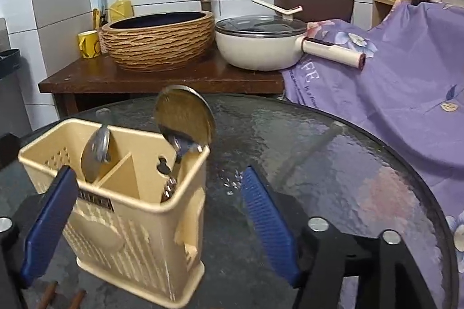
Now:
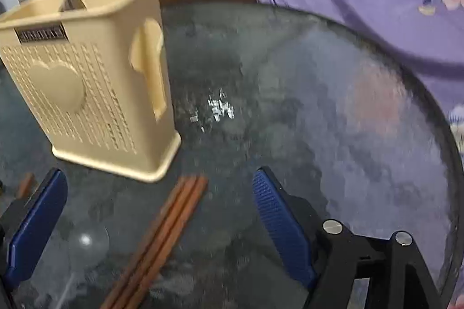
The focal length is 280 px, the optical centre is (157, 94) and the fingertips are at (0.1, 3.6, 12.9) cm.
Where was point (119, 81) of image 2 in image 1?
[161, 253]
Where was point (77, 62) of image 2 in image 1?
[121, 228]
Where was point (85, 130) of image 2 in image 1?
[116, 263]
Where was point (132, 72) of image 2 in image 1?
[175, 246]
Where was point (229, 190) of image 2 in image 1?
[243, 304]
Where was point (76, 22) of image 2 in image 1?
[126, 206]
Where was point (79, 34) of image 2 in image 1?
[128, 214]
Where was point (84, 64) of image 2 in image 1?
[127, 231]
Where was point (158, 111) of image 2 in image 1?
[189, 252]
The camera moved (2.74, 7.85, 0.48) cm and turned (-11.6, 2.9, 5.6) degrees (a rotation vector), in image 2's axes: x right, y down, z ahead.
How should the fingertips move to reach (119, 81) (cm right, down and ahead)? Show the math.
Match in image 1: (161, 253)
Lens distortion: too large to triangulate
Depth ≈ 18.0 cm
Right of the camera = (x - centre x) * depth / focal length = (119 - 157) * 18.0 / 280 = -2.4 cm
Down from the camera = (y - centre y) * depth / focal length = (81 - 94) * 18.0 / 280 = -0.8 cm
From the fingertips = (right, down, depth) - fingertips = (-2.4, -0.8, 18.0) - (0.1, 3.6, 12.9) = (-2.5, -4.4, 5.1) cm
Between the fingers? no
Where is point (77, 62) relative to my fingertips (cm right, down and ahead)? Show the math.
Match in image 1: (121, 228)
Lens distortion: too large to triangulate
Depth ≈ 18.3 cm
Right of the camera ≈ -5.4 cm
Down from the camera ≈ -2.1 cm
From the fingertips = (right, down, depth) - fingertips = (-5.4, -2.1, 18.3) - (0.1, 3.6, 12.9) = (-5.5, -5.7, 5.4) cm
Between the fingers? no
